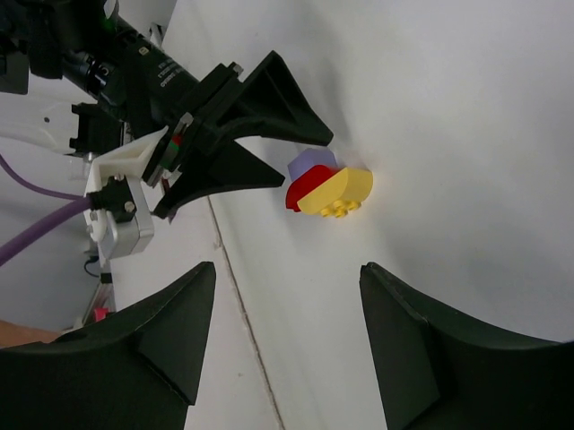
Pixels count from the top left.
### Please identify which of pixel (234, 286) and pixel (455, 277) is nearest the camera.
Pixel (455, 277)

### From the camera, how far is pixel (69, 276)?
1430 mm

### dist pixel (455, 277) to pixel (370, 146)?
124 mm

### How far is it from pixel (234, 286) over to pixel (132, 37)?
296 mm

### At what distance from the camera does pixel (374, 113) appear?
292 mm

### What's the range from the camera to pixel (370, 146)?
294 mm

### Depth estimate for pixel (132, 37), please.
232 mm

